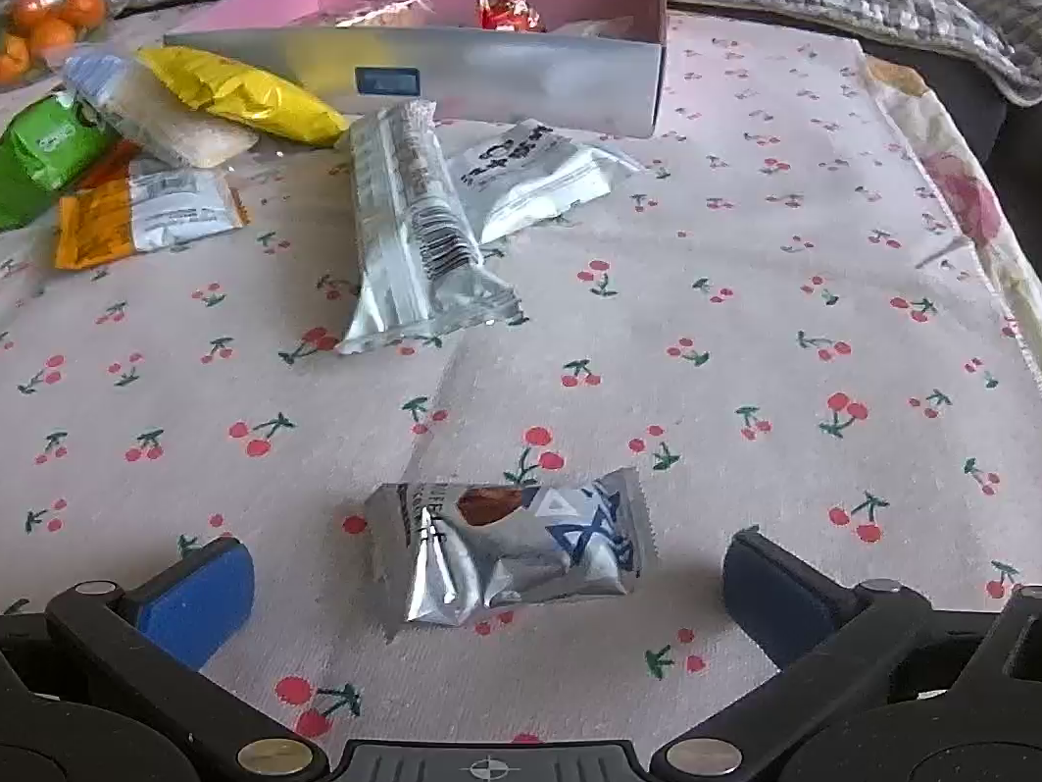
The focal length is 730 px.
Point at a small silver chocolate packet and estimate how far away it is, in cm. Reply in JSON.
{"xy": [460, 553], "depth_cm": 13.7}
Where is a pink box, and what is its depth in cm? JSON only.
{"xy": [590, 83], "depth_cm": 30.4}
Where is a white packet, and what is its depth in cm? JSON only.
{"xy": [525, 177], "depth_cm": 25.0}
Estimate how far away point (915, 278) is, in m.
0.230
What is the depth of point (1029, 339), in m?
0.208
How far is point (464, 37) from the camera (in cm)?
30.2
